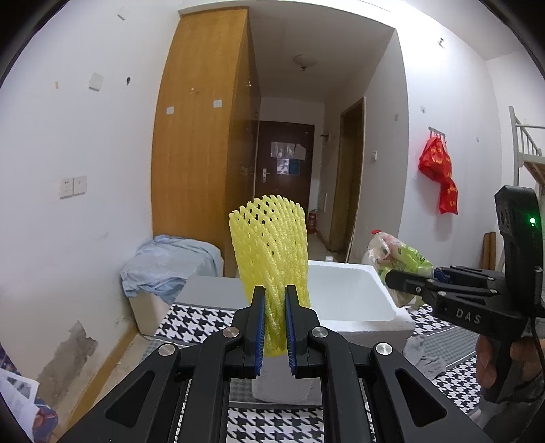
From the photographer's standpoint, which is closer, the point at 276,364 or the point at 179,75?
the point at 276,364

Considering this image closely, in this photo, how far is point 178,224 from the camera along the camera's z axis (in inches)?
55.97

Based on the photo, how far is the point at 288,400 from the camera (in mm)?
222

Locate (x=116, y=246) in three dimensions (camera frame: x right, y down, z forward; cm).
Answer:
(-92.2, 5.7, 97.4)

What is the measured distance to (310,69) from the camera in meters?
2.10

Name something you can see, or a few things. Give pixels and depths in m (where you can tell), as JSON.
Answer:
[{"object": "packet", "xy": [395, 255], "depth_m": 0.181}, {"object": "yellow foam fruit net", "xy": [271, 249]}, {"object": "grey rag", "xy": [422, 351], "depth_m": 0.297}, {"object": "white foam box", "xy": [361, 296], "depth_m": 0.310}]

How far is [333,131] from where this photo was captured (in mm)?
2896

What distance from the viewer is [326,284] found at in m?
0.34

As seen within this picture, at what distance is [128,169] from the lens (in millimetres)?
1015

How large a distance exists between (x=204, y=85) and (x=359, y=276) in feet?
4.97

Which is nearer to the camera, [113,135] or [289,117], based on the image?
[113,135]

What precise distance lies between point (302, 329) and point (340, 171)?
2.91 meters

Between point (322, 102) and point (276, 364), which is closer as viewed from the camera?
point (276, 364)

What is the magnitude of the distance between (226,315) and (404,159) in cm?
153.6

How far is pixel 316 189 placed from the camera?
3.85 m

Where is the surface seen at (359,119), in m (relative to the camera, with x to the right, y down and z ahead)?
(1.028, -1.407, 2.084)

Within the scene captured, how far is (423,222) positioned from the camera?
1.33m

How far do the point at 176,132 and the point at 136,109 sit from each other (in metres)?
0.35
